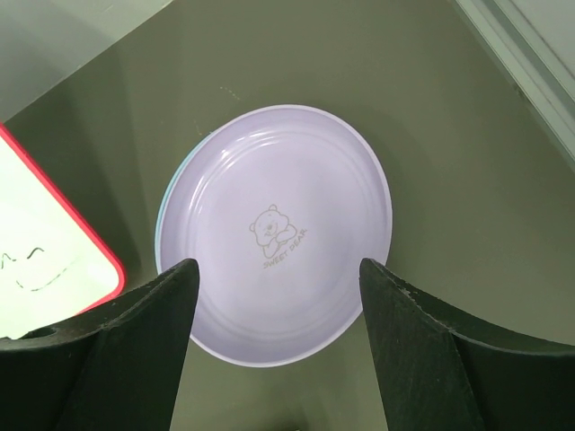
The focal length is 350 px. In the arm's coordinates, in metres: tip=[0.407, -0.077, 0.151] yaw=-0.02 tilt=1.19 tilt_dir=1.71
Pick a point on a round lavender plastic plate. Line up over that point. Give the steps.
Round lavender plastic plate: pixel (278, 204)
Spot straight below the gripper: (339, 289)
Gap right in the picture: about -0.047 m
Gap up in the picture: about 0.071 m
Picture right, in the arm's axes = (cos(yaw), sin(yaw)) = (cos(-0.02), sin(-0.02)) = (1.000, -0.020)
Picture up, in the arm's axes = (-sin(yaw), cos(yaw)) = (0.020, 1.000)
Move = gap right * picture right + gap up * picture up = -0.047 * (1.000, -0.020) + 0.071 * (0.020, 1.000) = (-0.046, 0.072) m
Goal = tip + move = (0.407, -0.077) + (-0.046, 0.072) = (0.361, -0.005) m
Distance to move = sqrt((-0.046)^2 + 0.072^2) = 0.085 m
Lined up to begin with (within 0.02 m)? 0.085 >= 0.02, so no
